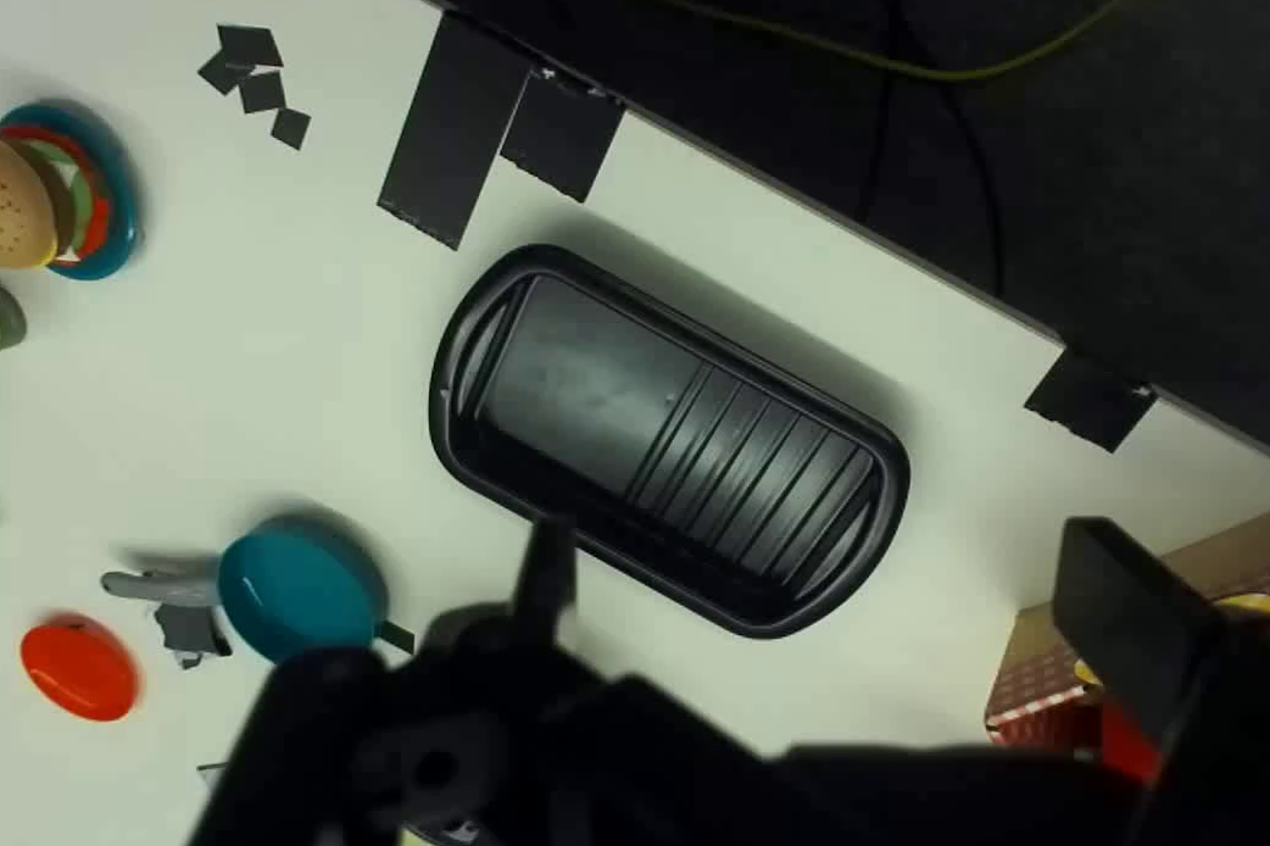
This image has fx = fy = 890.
Give the 3D distance separating the toy burger at pixel (x=15, y=198) and the black grill pan at pixel (x=664, y=438).
Answer:
35.8 cm.
Determine the length of the black grill pan at pixel (x=664, y=438).
Answer:
25.8 cm.
